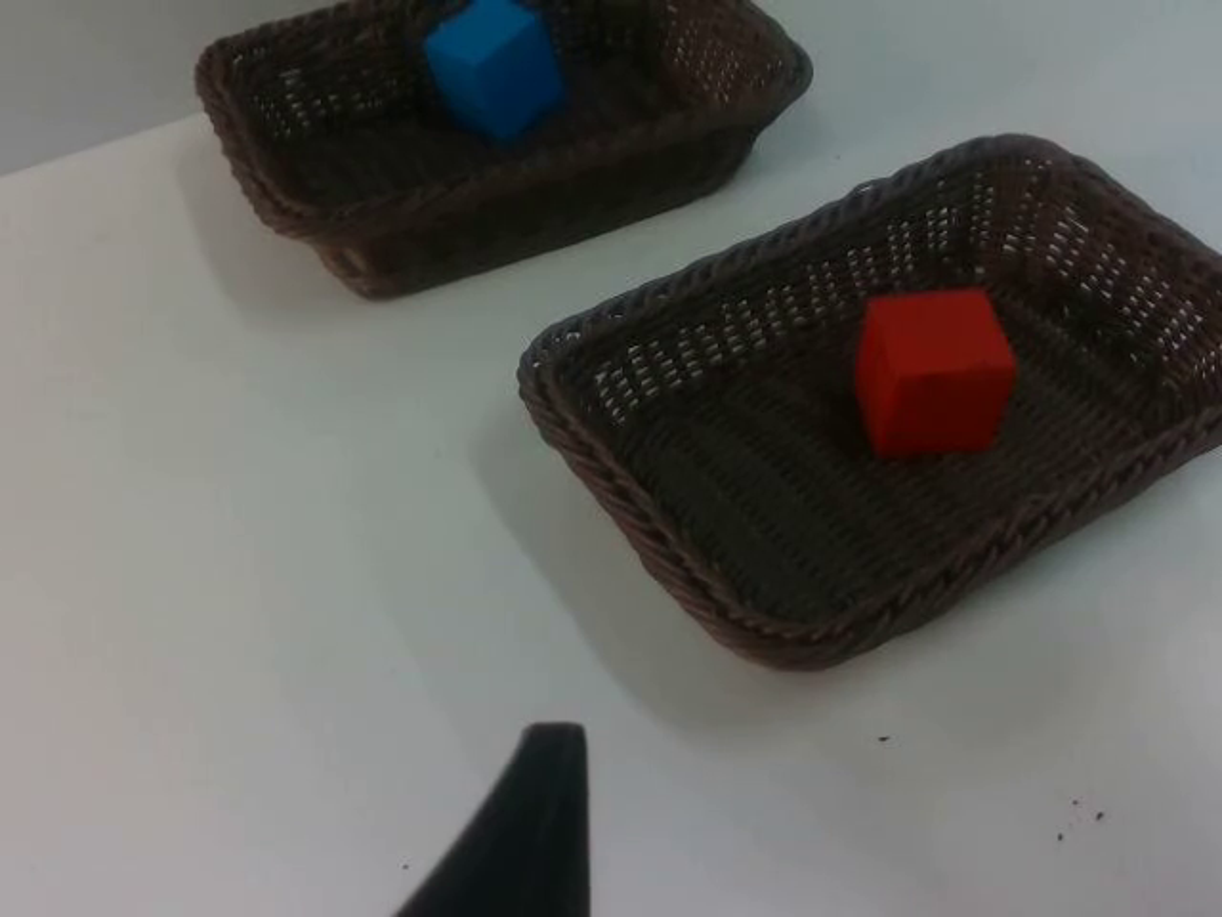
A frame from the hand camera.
Operator: If the red cube at [936, 358] drifted to the left in the image and the blue cube at [489, 56] didn't move, would the two get closer horizontally?
Robot: yes
Operator: Which is nearer to bumping into the bottom border of the picture: the blue cube at [489, 56] or the red cube at [936, 358]?
Robot: the red cube
Operator: Imagine arms parked at each side of the frame. Which arm, left or right, would need to stretch more to reach the red cube at [936, 358]?
Robot: left
